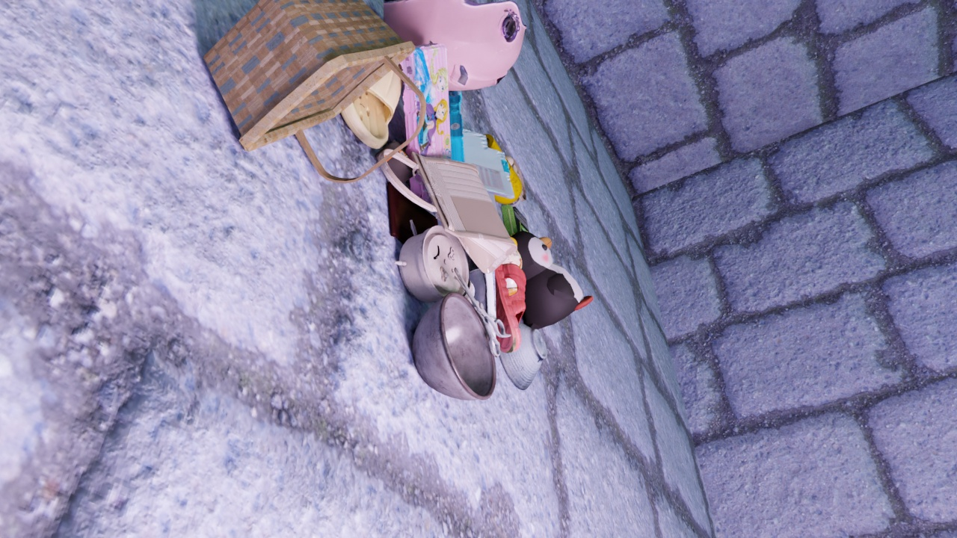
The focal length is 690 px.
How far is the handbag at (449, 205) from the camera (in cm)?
93.3
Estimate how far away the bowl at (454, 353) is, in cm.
89.8
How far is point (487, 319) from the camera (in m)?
0.939
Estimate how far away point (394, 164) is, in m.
0.970
